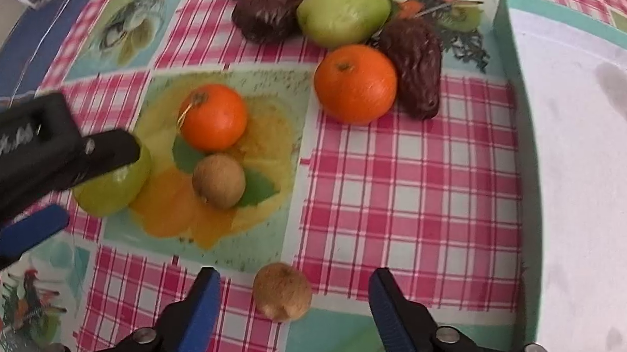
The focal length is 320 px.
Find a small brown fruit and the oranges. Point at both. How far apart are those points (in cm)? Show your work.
Small brown fruit: pixel (282, 291), depth ≈ 11.6 cm
Oranges: pixel (356, 83), depth ≈ 12.4 cm
Offset across the image ≈ 8.8 cm
Depth offset = 12.4 - 11.6 = 0.8 cm
Straight-line distance = √(offset across the image² + depth offset²) = √(8.8² + 0.8²) = 8.8 cm
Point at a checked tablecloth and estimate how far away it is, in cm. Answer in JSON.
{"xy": [403, 195], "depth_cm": 13.6}
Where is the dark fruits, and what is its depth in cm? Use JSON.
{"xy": [416, 65], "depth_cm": 12.8}
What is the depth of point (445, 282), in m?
0.12
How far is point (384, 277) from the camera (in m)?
0.10
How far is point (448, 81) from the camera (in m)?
0.15
